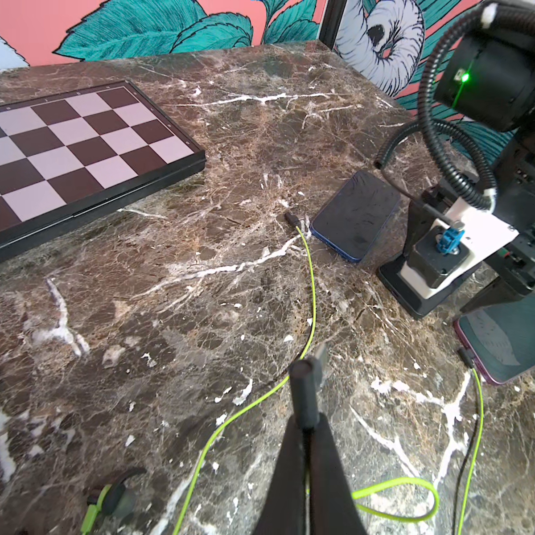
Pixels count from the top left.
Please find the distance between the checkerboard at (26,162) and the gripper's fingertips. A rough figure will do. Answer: About 32 cm.
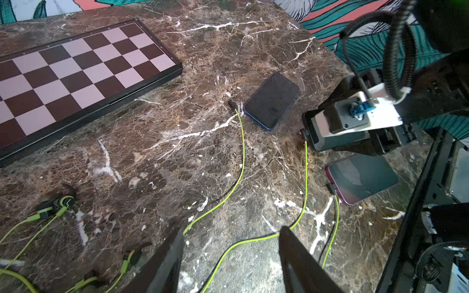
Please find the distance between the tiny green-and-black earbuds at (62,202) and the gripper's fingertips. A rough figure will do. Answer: About 22 cm.
